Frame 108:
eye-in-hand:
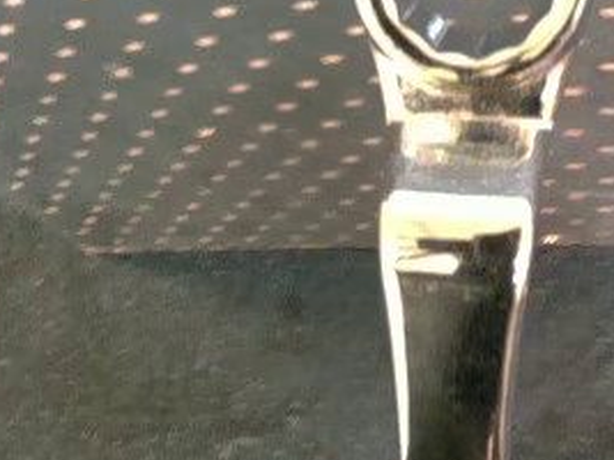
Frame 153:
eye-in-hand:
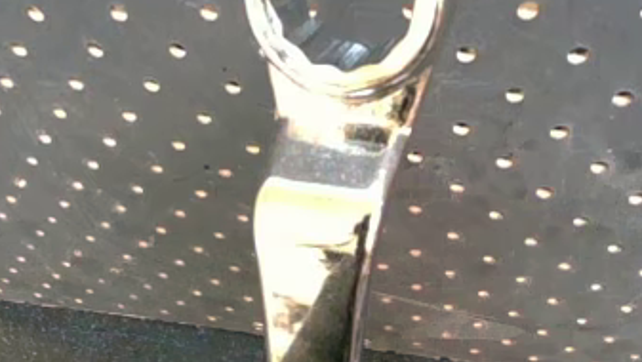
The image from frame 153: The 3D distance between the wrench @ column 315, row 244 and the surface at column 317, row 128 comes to 15 mm.
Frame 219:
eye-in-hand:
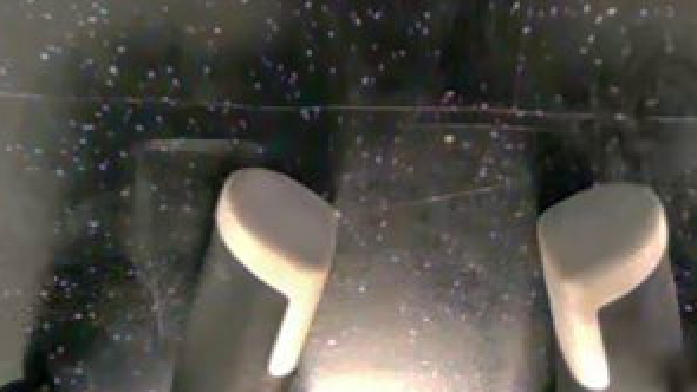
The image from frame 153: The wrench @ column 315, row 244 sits 80 mm from the camera.
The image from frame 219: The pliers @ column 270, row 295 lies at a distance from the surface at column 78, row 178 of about 26 mm.
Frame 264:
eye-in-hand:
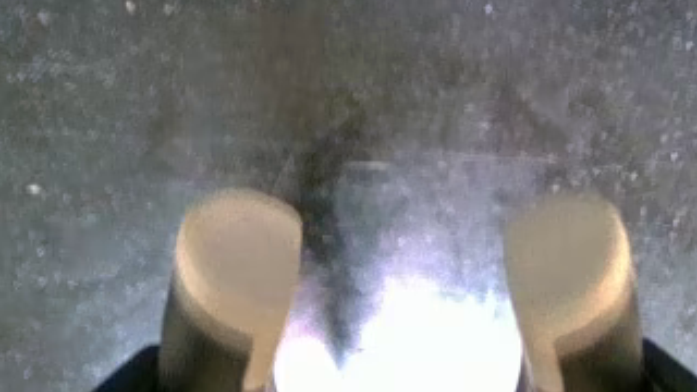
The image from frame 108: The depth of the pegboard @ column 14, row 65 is 284 mm.
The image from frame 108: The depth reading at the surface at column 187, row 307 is 417 mm.
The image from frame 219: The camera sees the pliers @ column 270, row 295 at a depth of 76 mm.
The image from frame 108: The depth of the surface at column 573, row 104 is 251 mm.
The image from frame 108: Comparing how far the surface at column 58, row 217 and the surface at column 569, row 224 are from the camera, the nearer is the surface at column 569, row 224.
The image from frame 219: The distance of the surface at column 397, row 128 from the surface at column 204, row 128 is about 21 mm.
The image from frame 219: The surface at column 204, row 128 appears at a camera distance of 82 mm.
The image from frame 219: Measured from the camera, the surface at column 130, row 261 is 89 mm away.
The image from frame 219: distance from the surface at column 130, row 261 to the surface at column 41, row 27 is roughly 28 mm
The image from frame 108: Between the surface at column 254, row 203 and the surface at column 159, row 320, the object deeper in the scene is the surface at column 159, row 320.
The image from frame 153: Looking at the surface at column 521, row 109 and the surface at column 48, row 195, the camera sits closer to the surface at column 521, row 109.
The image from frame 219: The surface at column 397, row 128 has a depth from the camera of 81 mm.
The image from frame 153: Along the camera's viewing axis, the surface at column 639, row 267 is 211 mm out.
